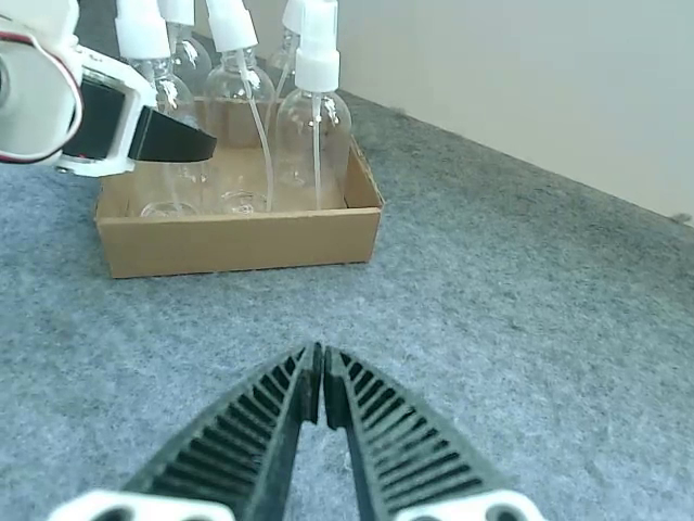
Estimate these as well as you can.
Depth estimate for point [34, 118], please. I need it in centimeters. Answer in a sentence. The camera sees point [34, 118] at a depth of 16.7 cm.
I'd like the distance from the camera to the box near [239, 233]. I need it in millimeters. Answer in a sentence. Measured from the camera, the box near [239, 233] is 270 mm away.
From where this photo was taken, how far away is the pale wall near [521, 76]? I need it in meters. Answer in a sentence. Relative to the camera, the pale wall near [521, 76] sits at a depth of 0.421 m.
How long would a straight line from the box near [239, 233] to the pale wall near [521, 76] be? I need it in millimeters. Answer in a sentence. In the real scene, the box near [239, 233] and the pale wall near [521, 76] are separated by 292 mm, point to point.
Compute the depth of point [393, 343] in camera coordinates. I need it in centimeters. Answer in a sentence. Point [393, 343] sits 26.7 cm from the camera.
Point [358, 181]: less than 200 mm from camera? no
